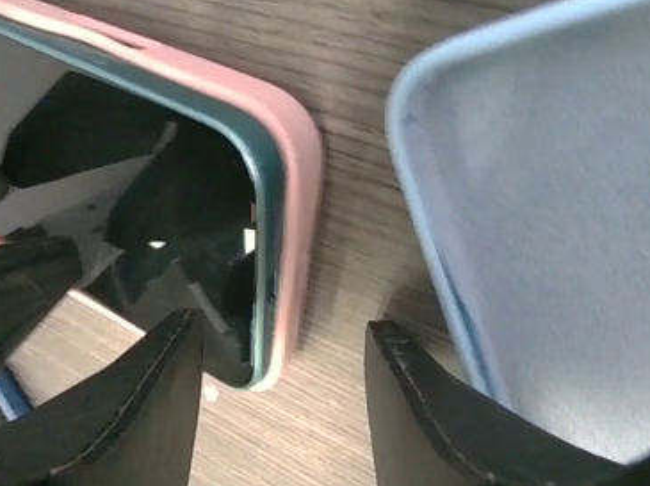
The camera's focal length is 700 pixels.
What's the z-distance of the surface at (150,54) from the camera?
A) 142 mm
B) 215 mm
A
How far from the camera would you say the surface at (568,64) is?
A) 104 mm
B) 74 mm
A
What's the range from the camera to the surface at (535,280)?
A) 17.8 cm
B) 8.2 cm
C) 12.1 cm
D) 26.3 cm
C
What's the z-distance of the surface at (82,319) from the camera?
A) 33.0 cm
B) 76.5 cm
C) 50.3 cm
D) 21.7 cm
D
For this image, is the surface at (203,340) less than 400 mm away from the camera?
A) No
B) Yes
B
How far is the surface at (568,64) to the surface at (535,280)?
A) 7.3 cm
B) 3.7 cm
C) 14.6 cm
B
